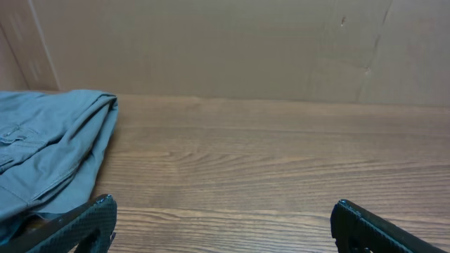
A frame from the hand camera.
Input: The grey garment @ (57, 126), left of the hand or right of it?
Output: left
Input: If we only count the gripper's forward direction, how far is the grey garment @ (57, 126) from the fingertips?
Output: 220 millimeters
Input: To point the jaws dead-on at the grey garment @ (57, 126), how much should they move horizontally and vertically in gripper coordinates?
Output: left 242 millimeters; down 70 millimeters
